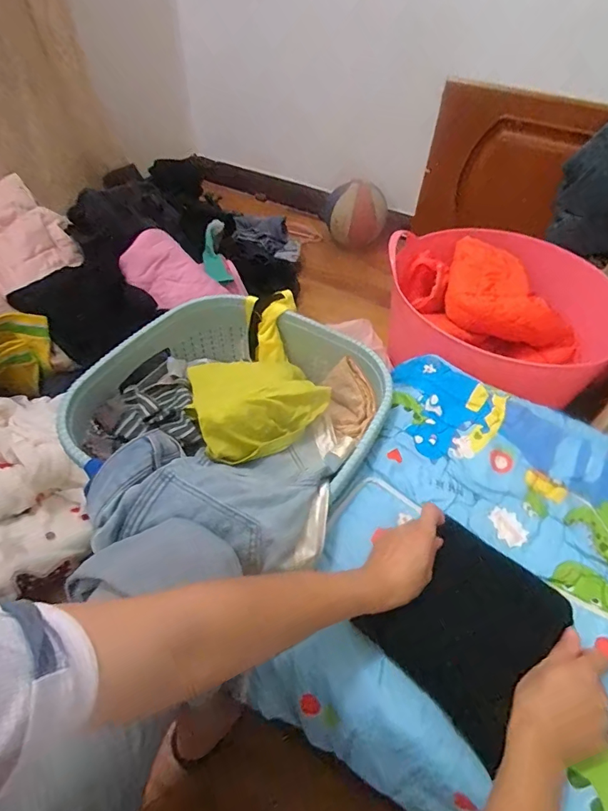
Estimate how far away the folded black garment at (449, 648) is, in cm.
48.0
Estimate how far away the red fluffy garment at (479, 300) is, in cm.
92.7
